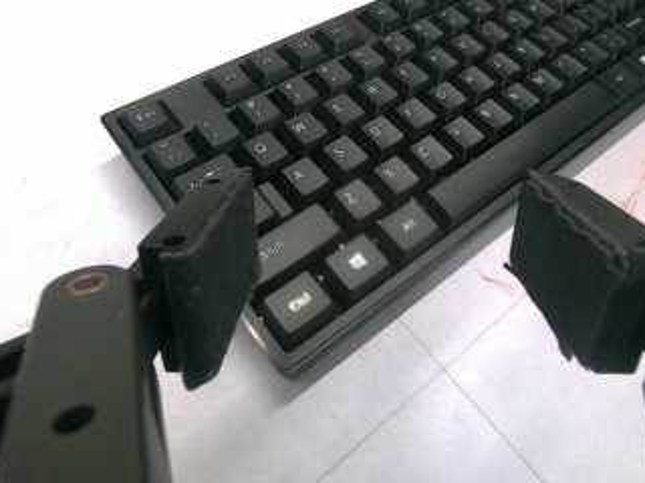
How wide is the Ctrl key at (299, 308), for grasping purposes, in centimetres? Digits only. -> 2.0
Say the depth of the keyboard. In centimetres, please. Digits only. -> 18.4
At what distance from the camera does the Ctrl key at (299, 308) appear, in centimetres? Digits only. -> 13.7
